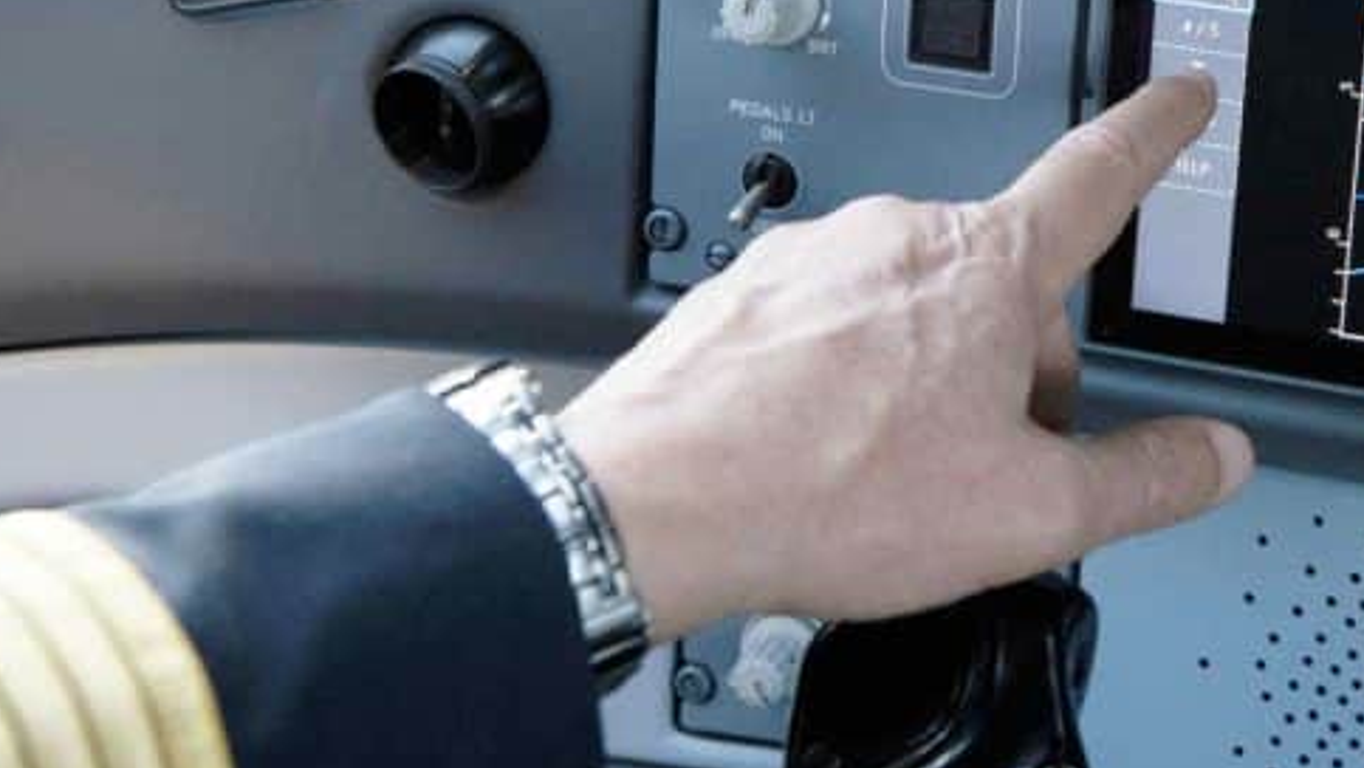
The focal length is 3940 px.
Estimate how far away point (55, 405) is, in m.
1.060
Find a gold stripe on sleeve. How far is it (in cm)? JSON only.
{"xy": [38, 744], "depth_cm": 73.9}
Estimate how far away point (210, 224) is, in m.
1.045
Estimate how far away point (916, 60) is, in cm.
99.7
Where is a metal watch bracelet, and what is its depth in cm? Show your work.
Pixel: (563, 504)
Endpoints: (484, 362), (636, 664)
Size in pixels = sqrt((636 - 484)^2 + (664 - 362)^2) = 338 px
True size: about 7.0 cm
Depth = focal length * true size / size in pixels = 3940 * 7.0 / 338 = 81.6 cm
